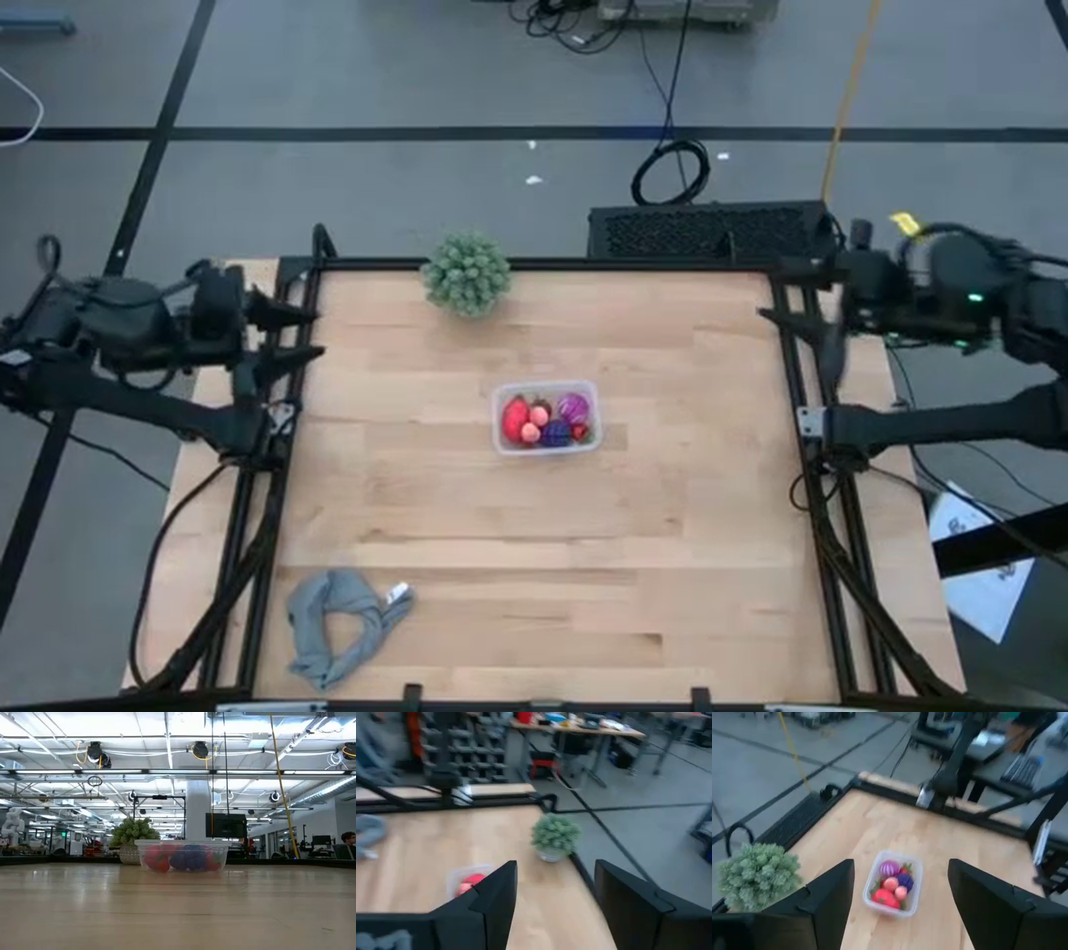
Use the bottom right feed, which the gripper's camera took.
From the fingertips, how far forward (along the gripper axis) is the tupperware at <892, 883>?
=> Something like 33.2cm.
